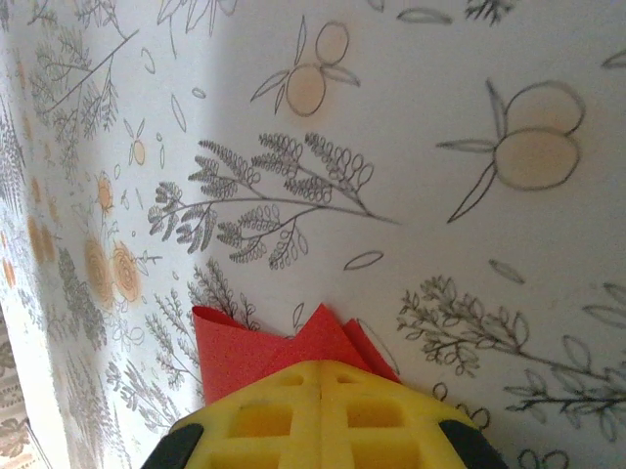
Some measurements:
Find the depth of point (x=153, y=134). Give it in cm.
Roughly 13.4 centimeters.
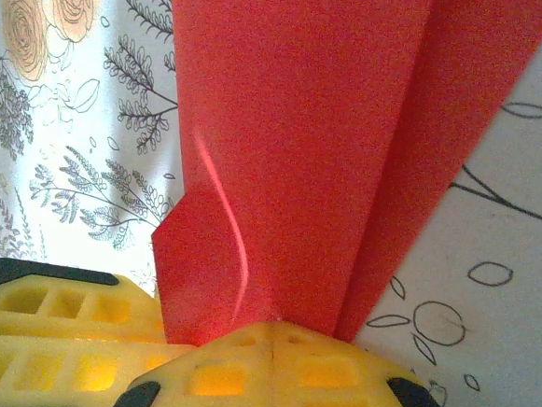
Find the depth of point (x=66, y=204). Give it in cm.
Roughly 15.2 centimeters.
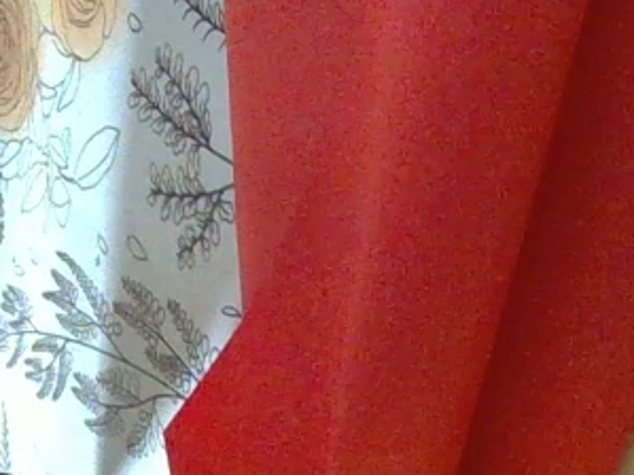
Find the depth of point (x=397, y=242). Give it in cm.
Roughly 8.0 centimeters.
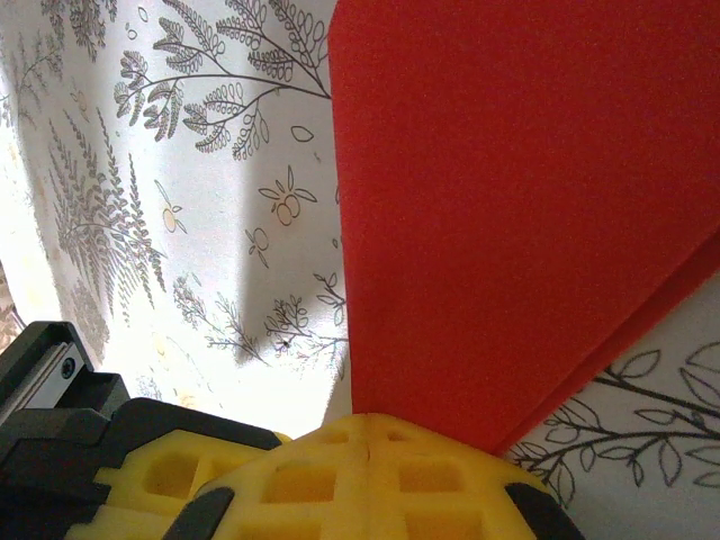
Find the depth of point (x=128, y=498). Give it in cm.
Roughly 8.7 centimeters.
